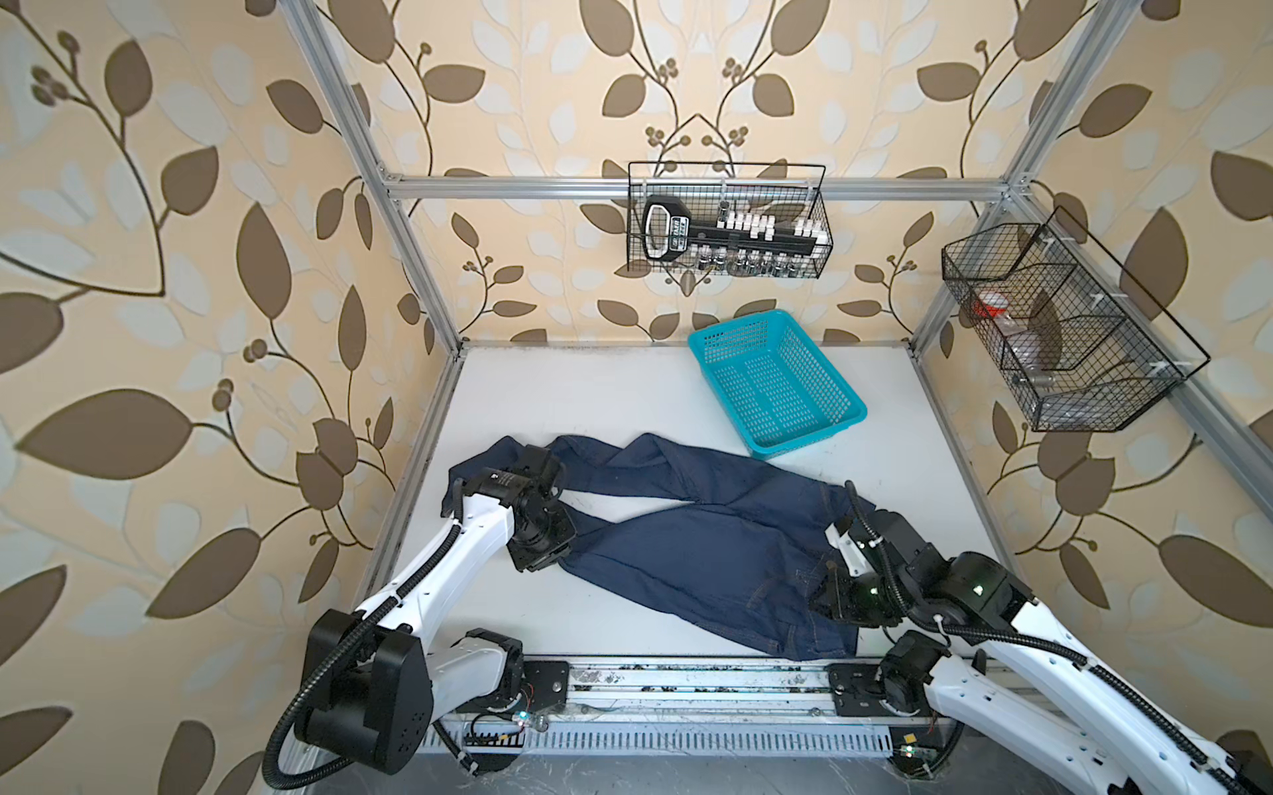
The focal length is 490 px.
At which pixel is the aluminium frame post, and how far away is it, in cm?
(306, 18), 72.4 cm
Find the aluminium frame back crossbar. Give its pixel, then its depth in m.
(396, 190), 0.931 m
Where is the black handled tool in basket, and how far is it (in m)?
(666, 221), 0.840 m
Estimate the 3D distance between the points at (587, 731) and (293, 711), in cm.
47.3
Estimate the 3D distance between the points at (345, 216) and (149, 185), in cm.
33.4
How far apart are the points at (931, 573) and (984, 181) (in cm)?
78.0
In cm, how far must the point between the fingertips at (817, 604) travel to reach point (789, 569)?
7.2
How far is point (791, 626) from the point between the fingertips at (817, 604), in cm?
8.1
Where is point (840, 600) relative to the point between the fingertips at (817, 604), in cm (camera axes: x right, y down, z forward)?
-0.4, -4.8, -9.9
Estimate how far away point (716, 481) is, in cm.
95.9
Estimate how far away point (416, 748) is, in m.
0.440
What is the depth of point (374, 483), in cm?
94.7
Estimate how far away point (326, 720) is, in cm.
41.3
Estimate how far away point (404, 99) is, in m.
0.833
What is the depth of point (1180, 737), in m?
0.419
